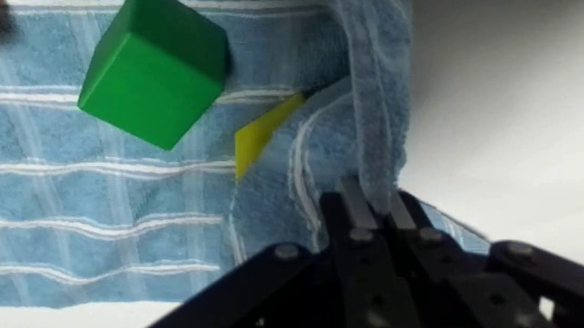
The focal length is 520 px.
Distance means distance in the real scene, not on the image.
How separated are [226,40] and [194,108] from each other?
4.5 cm

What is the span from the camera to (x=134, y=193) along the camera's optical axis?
1.128 feet

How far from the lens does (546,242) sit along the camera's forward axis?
17.14 inches

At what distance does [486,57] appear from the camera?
0.296 meters

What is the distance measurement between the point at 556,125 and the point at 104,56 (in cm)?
27.5

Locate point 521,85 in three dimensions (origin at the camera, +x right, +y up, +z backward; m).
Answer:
(0.134, 0.046, -0.313)

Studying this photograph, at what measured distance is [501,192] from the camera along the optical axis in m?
0.384

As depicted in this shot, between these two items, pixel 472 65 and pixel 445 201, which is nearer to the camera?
pixel 472 65

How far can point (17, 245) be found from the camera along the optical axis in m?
0.385

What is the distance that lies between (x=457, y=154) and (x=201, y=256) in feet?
0.666

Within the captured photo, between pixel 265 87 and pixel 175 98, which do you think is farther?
pixel 265 87

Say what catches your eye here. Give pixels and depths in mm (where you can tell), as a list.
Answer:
- yellow cube [256, 136]
- green cube [156, 65]: 221 mm
- cloth [11, 198]: 347 mm

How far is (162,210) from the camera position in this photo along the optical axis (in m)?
0.358

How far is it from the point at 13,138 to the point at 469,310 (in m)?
0.296

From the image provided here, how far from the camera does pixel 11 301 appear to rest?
437 millimetres

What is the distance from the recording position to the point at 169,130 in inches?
9.77

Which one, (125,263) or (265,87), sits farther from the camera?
(125,263)

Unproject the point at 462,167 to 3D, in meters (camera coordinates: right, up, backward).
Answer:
(0.114, -0.002, -0.360)
